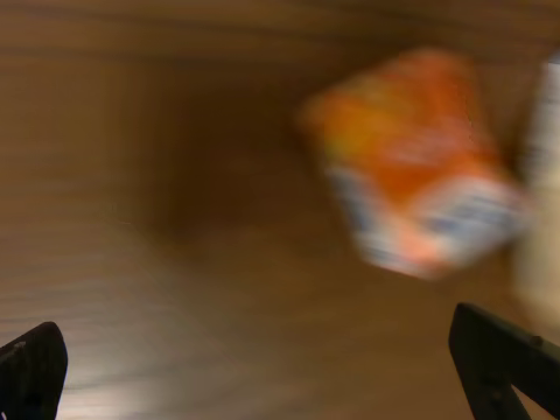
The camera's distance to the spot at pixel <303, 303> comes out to 0.17 metres.
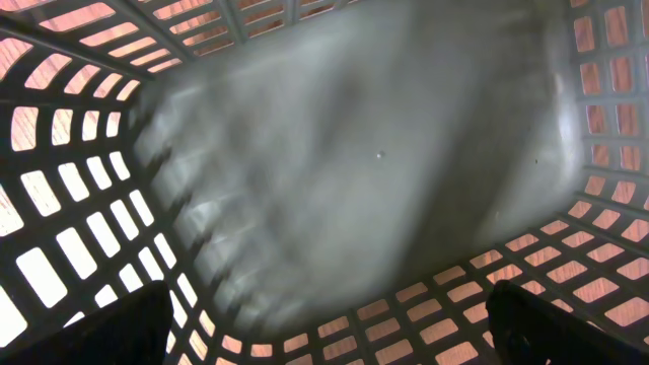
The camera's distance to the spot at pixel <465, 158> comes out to 0.29 metres.
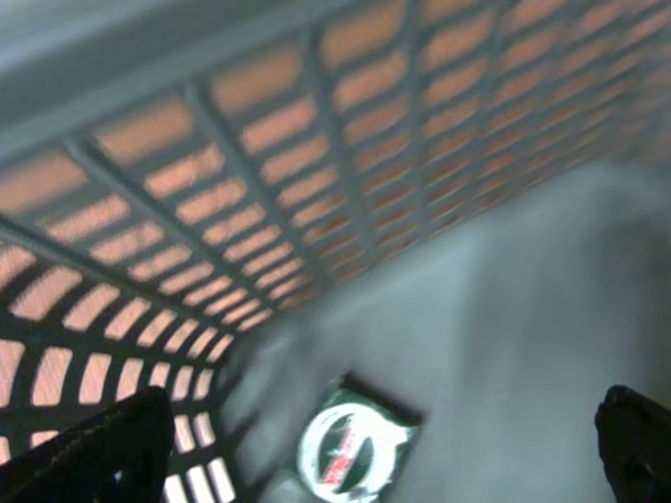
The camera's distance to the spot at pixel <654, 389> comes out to 0.28 metres.
